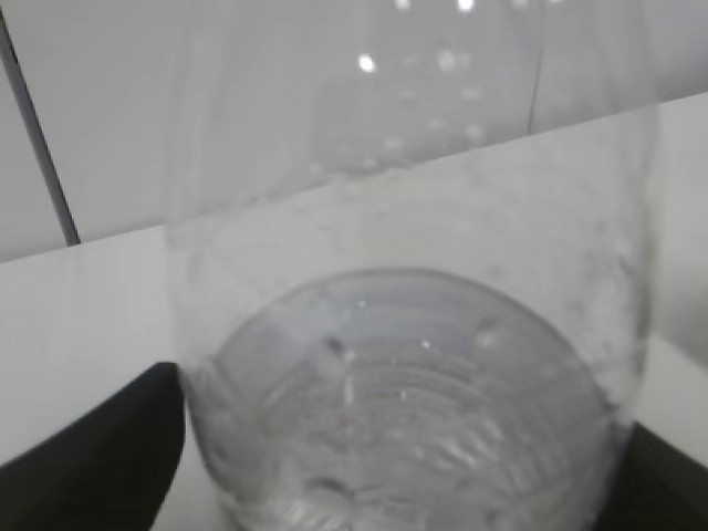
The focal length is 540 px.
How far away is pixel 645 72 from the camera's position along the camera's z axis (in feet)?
1.831

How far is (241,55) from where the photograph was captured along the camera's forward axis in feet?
1.166

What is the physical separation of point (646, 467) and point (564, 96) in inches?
19.28

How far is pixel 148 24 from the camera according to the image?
331 millimetres

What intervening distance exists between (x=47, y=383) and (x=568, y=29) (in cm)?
48.0

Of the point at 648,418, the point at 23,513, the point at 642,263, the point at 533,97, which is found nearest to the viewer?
the point at 23,513

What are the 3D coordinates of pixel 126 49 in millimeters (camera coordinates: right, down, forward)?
(-137, -120, 332)

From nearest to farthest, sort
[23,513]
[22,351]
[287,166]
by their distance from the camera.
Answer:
[23,513]
[22,351]
[287,166]

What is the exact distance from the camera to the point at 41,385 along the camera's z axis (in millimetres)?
257

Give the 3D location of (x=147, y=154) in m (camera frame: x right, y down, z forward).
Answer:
(-0.139, -0.062, 0.367)

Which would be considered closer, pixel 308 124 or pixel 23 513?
pixel 23 513

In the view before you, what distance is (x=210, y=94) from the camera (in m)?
0.361

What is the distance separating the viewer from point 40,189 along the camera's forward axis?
349 mm

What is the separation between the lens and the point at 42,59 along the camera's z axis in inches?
12.39

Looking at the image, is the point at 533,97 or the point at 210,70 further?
the point at 533,97

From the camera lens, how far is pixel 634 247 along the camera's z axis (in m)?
0.340

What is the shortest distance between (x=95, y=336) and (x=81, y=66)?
161 millimetres

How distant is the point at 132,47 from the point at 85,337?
175mm

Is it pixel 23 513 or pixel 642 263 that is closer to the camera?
pixel 23 513

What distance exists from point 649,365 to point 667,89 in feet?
1.485

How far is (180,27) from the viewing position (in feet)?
1.114

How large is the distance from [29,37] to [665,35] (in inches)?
21.96

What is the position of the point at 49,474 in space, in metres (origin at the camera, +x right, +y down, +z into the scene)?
(-0.039, 0.029, 0.071)
